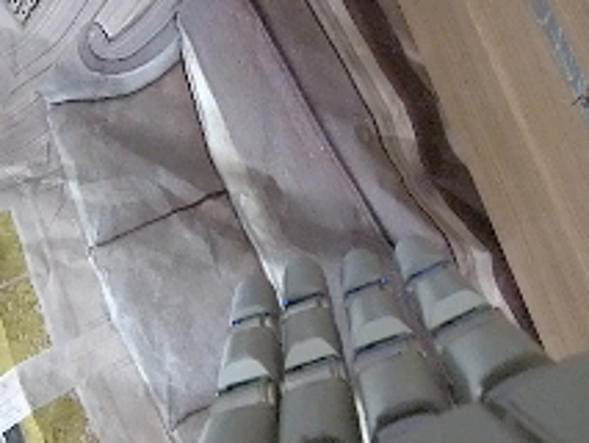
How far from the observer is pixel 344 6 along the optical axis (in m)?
0.661

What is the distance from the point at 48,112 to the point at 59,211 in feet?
0.439

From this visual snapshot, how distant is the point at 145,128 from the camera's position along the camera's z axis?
0.684 m

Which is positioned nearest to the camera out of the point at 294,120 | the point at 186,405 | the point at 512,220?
the point at 512,220

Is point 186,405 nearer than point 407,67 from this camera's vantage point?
Yes

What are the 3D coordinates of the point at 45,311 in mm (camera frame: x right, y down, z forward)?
(-239, 80, 575)

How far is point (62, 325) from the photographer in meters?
0.569

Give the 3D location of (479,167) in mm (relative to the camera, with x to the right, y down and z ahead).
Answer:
(162, -41, 571)

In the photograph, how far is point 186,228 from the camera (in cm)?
60.9

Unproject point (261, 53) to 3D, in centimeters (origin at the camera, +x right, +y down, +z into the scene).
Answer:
(-3.6, -15.1, 64.9)

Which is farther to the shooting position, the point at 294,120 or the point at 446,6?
the point at 294,120

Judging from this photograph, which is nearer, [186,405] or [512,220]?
[512,220]

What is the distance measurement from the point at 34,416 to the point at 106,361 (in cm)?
8.2

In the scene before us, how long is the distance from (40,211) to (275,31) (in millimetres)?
291

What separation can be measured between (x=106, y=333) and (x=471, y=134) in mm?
370

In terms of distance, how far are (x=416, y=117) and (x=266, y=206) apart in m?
0.168

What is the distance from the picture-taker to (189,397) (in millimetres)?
588

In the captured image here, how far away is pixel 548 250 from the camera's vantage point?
1.540 ft

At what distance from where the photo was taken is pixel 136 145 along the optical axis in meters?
0.670

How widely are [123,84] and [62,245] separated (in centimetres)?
19.4

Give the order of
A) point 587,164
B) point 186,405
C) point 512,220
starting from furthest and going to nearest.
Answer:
point 186,405
point 512,220
point 587,164

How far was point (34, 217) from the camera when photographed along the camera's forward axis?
62.2 cm

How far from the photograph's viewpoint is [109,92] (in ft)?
2.318
